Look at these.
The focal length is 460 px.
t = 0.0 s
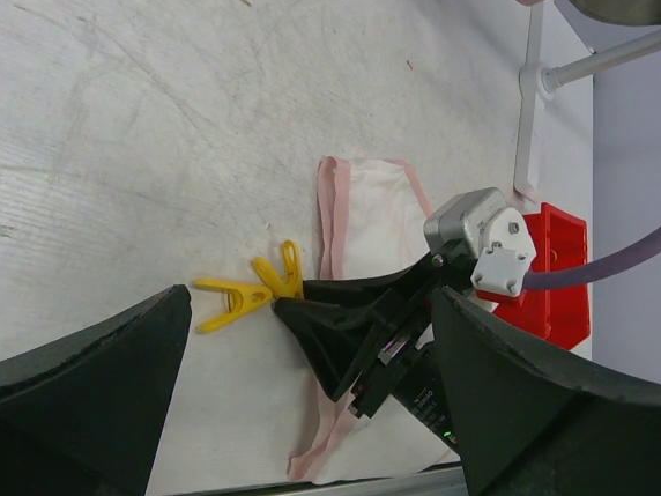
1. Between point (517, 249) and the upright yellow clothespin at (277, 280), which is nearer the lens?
point (517, 249)
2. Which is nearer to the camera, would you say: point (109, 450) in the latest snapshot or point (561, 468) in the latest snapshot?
point (561, 468) in the latest snapshot
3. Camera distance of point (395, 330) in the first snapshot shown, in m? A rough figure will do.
about 0.23 meters
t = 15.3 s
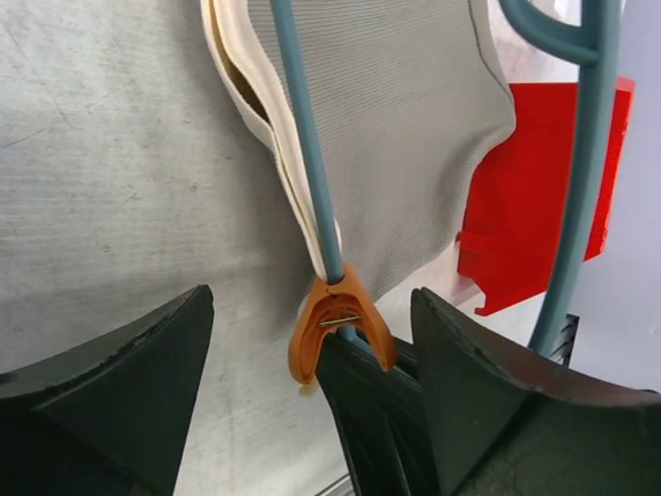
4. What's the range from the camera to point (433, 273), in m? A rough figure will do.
about 0.34 meters
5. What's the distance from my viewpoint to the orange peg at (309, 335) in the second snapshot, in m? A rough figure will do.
about 0.16 meters
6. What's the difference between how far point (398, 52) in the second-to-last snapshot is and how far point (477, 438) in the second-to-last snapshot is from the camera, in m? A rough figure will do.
about 0.35 meters
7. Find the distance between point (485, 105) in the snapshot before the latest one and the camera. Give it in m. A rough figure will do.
about 0.57 meters
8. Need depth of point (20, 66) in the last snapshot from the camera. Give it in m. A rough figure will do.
about 0.13 meters
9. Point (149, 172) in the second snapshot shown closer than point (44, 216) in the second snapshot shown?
no
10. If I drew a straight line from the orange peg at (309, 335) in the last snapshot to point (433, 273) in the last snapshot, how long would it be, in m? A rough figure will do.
about 0.20 meters
